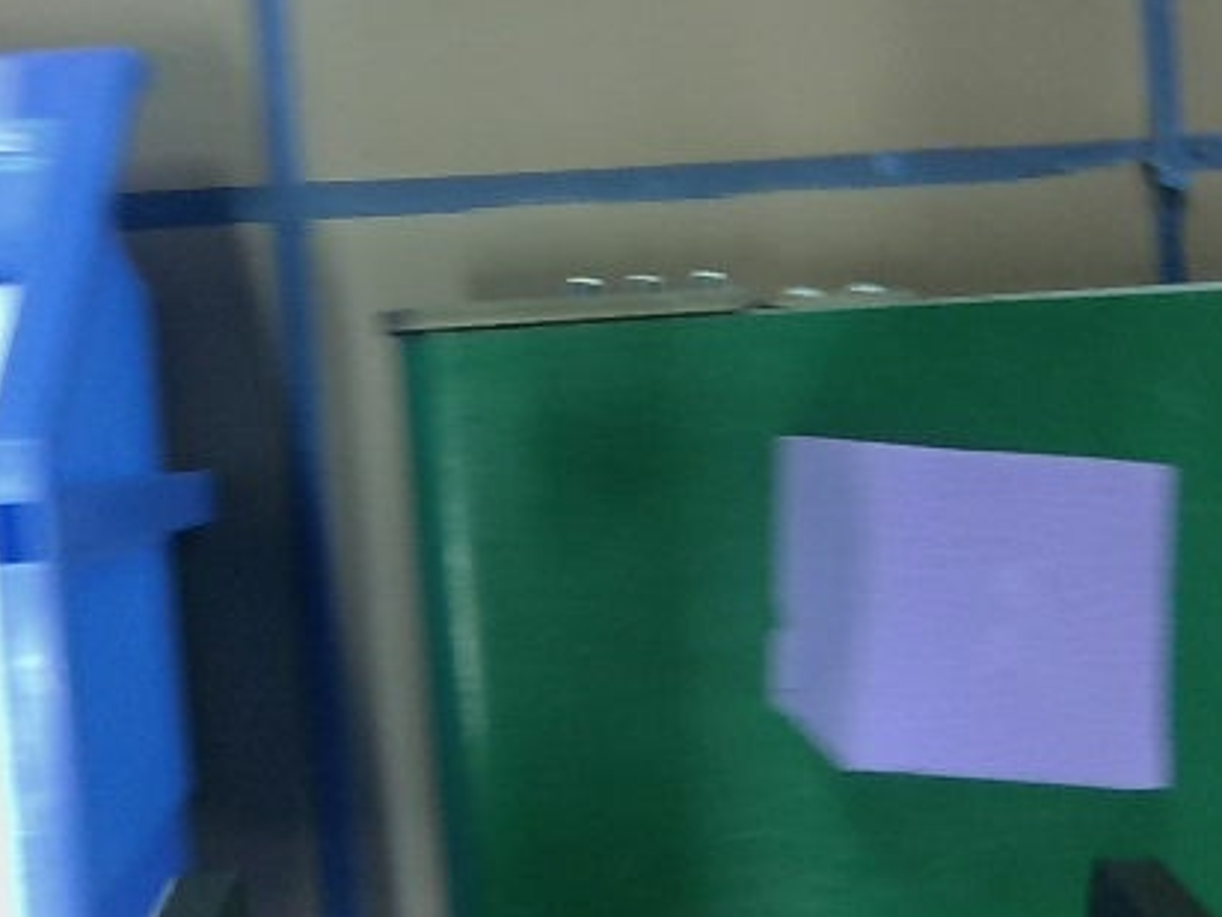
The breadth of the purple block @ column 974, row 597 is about 0.087 m.
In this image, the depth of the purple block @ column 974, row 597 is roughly 0.300 m.
